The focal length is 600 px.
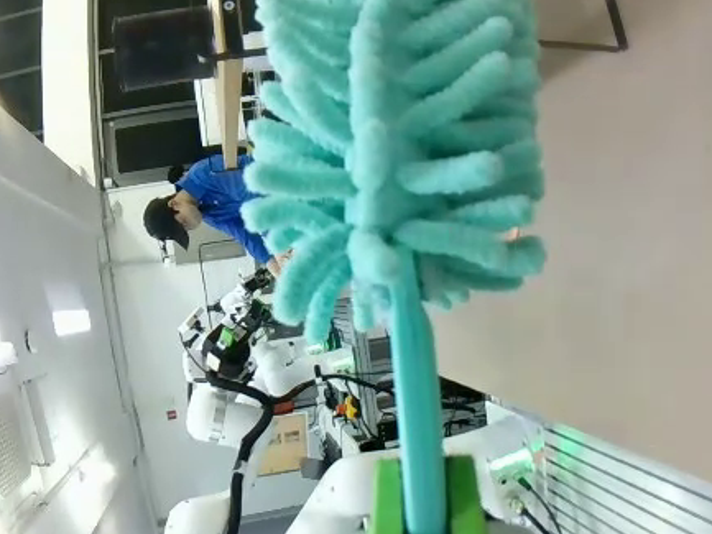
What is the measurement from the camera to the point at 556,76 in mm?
589

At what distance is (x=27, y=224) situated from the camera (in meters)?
3.905

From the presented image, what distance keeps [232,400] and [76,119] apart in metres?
5.753

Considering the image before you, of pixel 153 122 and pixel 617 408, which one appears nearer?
pixel 617 408

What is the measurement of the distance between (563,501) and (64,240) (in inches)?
192.22

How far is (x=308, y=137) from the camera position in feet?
0.437

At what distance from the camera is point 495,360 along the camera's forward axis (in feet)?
2.778

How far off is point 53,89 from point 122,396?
11.149 feet

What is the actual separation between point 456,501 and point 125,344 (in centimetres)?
631.3

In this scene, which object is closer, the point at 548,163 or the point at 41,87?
the point at 548,163

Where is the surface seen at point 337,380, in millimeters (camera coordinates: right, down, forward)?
(-80, 501, 2619)

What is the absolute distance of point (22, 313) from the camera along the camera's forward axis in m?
3.563

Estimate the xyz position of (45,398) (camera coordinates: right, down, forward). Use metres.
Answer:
(-2.141, 0.862, 3.662)

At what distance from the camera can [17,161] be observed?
151.38 inches

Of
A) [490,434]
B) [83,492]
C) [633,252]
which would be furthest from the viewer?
[83,492]

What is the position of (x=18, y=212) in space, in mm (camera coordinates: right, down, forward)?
(-2367, -434, 3762)

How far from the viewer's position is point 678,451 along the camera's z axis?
1.540ft

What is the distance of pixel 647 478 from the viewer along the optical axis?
69.3cm

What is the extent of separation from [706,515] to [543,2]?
607 millimetres

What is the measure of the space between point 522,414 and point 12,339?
11.096 ft

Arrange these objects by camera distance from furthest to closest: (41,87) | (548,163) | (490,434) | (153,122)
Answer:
(153,122) > (41,87) > (490,434) > (548,163)

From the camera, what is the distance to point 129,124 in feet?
20.937

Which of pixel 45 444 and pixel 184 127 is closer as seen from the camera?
pixel 45 444
